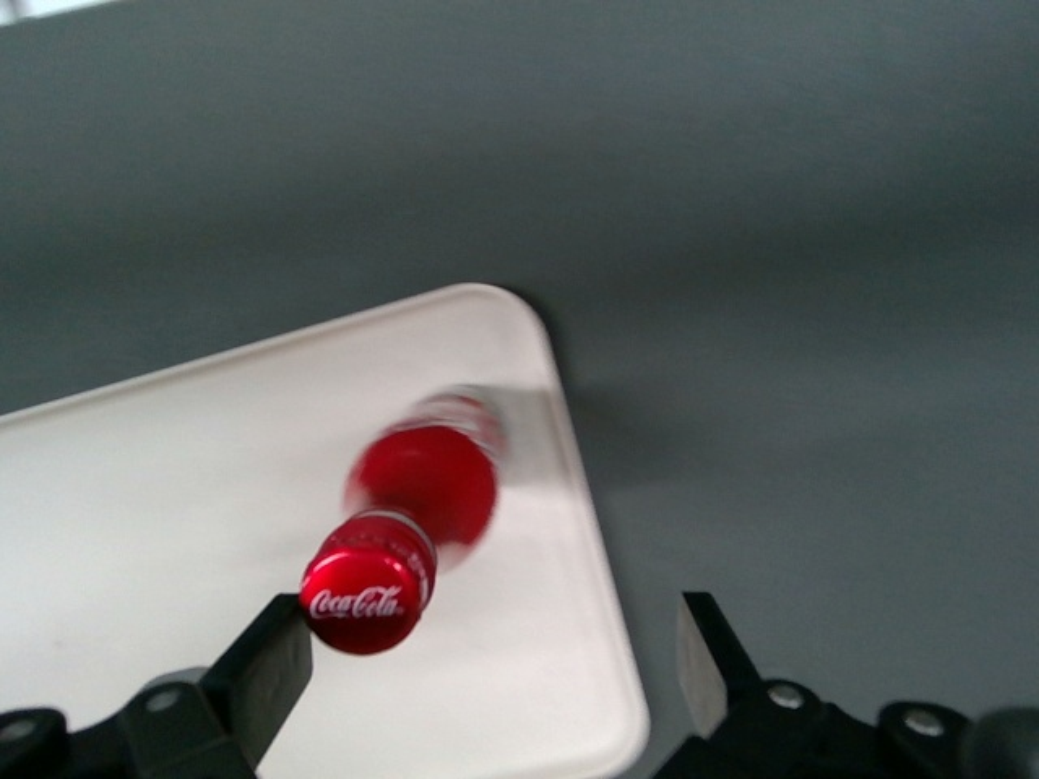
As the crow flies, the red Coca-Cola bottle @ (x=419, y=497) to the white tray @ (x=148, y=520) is 233 mm.
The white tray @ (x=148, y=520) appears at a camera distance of 331 mm.
